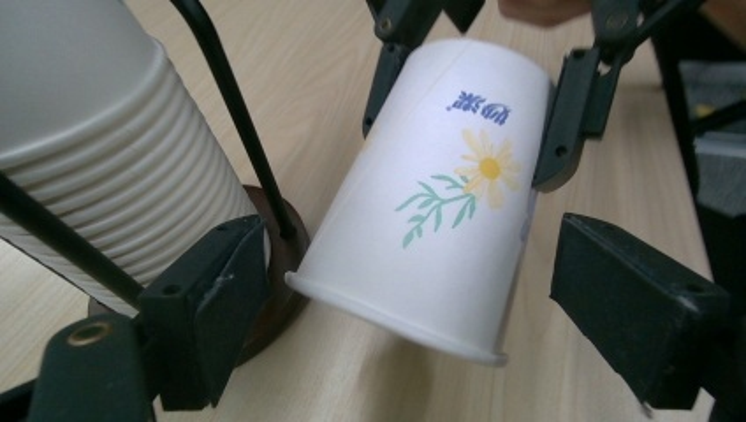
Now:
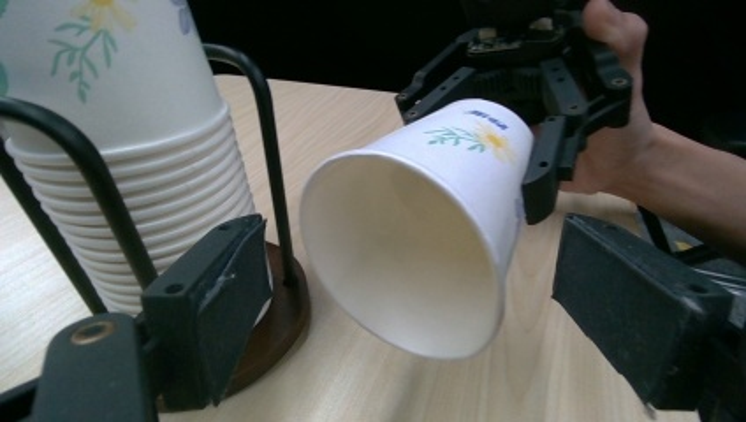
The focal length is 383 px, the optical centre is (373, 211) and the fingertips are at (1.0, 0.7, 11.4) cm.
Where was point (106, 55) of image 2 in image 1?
out of view
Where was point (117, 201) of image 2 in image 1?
[41, 216]
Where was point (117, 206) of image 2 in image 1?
[44, 222]
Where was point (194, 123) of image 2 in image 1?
[124, 91]
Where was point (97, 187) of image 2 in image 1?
[8, 208]
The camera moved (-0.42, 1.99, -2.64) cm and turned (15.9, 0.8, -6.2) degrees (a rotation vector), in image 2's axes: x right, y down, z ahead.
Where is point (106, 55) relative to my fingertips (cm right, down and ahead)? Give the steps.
Same point in image 1: out of view, so can't triangulate
Depth ~ 10.7 cm
Right of the camera = (x - centre x) * depth / focal length = (106 - 373) * 10.7 / 383 = -7.5 cm
Down from the camera = (y - centre y) * depth / focal length = (55 - 211) * 10.7 / 383 = -4.4 cm
Offset = (right, down, depth) - fingertips = (-7.5, -4.4, 10.7) - (1.0, 0.7, 11.4) = (-8.5, -5.1, -0.7) cm
Would closing now pinch that exact spot? no
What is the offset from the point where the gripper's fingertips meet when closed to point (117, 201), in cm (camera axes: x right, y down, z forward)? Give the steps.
Same point in image 1: (41, 216)
Lens distortion: small
Corrected for the turn = (41, 216) rotated by (-15.9, -0.8, 6.2) degrees = (17, 287)
Disparity in x = 17 - 117 = -100 px
Pixels from centre = 17 - 373 = -356 px
Depth = (focal length * move right - pixels from centre * move ahead) / disparity = (383 * (-0.42) - (-356) * (-2.64)) / (-100) = (-160.86 - 939.84) / (-100) = -1100.7 / (-100) = 11.0 cm
Right of the camera = (x - centre x) * depth / focal length = (117 - 373) * 11.0 / 383 = -7.4 cm
Down from the camera = (y - centre y) * depth / focal length = (201 - 211) * 11.0 / 383 = -0.3 cm
Offset = (right, down, depth) - fingertips = (-7.4, -0.3, 11.0) - (1.0, 0.7, 11.4) = (-8.4, -1.0, -0.4) cm
Would closing now pinch that exact spot? no
